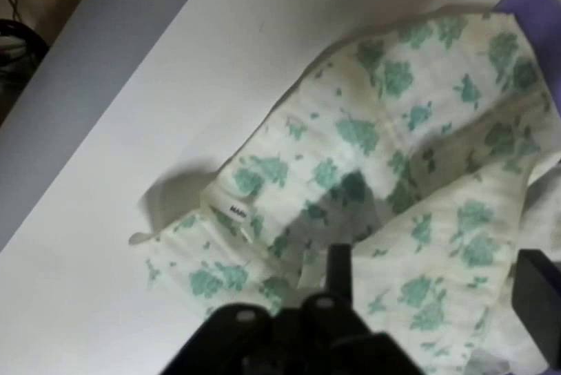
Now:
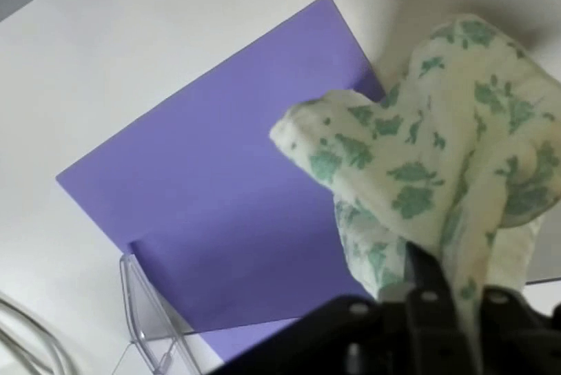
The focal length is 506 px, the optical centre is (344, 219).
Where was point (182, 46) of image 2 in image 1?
[308, 133]
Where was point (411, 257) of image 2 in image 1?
on the gripper
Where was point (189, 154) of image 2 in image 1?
hidden
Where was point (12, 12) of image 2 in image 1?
[65, 161]
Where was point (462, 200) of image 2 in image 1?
moved
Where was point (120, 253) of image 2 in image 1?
out of view
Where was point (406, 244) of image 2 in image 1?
moved
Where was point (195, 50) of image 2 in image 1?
[328, 131]
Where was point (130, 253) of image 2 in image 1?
out of view
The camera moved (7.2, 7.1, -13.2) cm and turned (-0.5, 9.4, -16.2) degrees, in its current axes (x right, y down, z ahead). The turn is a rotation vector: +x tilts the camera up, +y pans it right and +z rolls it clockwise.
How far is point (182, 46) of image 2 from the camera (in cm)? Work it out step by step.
Match in image 1: (308, 133)
Lens distortion: small
Without the rotation = (308, 133) rotated by (0.5, -9.4, 16.2) degrees = (251, 108)
Disparity in x = 251 − 182 = 69 px
Pixels from centre = 251 − 344 = -93 px
Depth = (focal length × move right − pixels from centre × move ahead) / disparity = (506 × 7.2 − (-93) × (-13.2)) / 69 = (3643.2 − 1227.6) / 69 = 2415.6 / 69 = 35.0 cm
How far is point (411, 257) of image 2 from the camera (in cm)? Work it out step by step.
Match in image 1: it moves with the camera, so can't triangulate
Depth ≈ 15.5 cm
